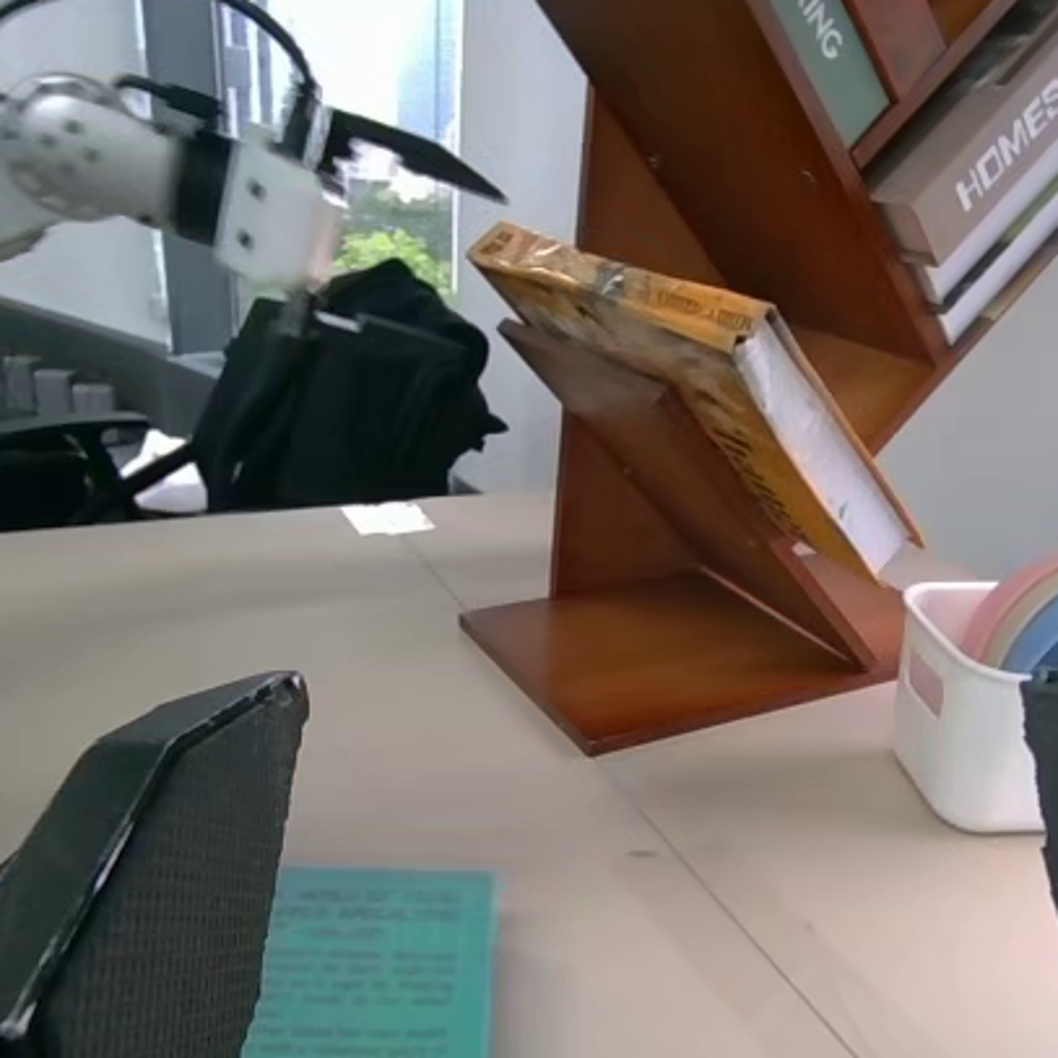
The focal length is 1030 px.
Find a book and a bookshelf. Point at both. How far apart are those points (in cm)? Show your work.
Book: at (713, 341), depth ≈ 36.0 cm
Bookshelf: at (742, 53), depth ≈ 43.0 cm
Offset across the image ≈ 14.2 cm
Depth offset = 43.0 - 36.0 = 7.0 cm
Distance = √(offset across the image² + depth offset²) = √(14.2² + 7.0²) = 15.8 cm
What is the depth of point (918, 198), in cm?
44.0
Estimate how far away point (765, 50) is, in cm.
41.8
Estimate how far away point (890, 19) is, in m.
0.437
